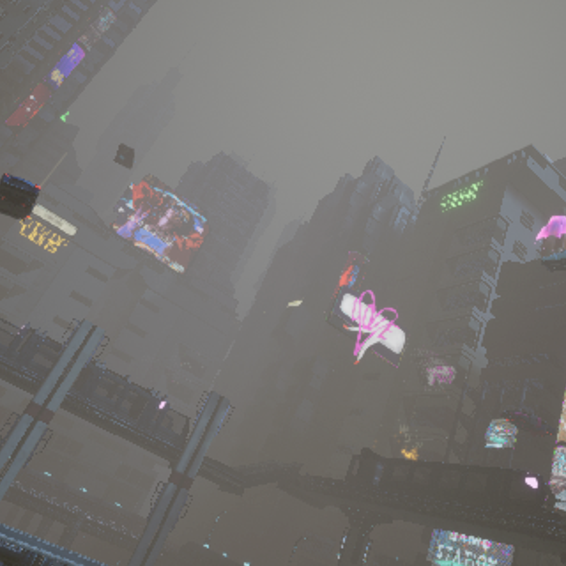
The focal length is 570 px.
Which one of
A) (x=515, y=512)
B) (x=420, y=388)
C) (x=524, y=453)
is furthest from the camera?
(x=420, y=388)

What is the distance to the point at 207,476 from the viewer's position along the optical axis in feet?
190

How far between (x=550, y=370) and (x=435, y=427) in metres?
19.3

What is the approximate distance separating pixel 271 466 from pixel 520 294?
115 feet

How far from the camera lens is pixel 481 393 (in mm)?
59473

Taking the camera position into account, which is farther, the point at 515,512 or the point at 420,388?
the point at 420,388

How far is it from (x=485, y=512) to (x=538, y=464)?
1635cm

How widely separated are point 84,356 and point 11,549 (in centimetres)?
2658

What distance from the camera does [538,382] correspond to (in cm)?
5755

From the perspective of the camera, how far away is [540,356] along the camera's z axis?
194ft

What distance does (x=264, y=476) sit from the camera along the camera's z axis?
2359 inches

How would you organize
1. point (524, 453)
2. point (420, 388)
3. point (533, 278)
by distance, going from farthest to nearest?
point (420, 388)
point (533, 278)
point (524, 453)

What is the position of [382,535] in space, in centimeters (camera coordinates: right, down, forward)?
(1235, 3028, 6876)

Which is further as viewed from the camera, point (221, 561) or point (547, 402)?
point (221, 561)

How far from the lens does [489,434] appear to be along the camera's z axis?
5554cm

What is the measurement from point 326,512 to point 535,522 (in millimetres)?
45946

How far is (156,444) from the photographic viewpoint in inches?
2155

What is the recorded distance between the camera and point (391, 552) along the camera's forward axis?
6606 centimetres

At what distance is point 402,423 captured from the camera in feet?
252

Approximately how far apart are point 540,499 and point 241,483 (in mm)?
30046

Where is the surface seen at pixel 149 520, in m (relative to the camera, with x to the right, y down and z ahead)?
(-11.64, 21.13, 52.20)

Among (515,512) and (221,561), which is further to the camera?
(221,561)

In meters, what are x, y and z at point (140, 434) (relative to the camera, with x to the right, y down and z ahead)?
(-12.99, 14.00, 54.27)
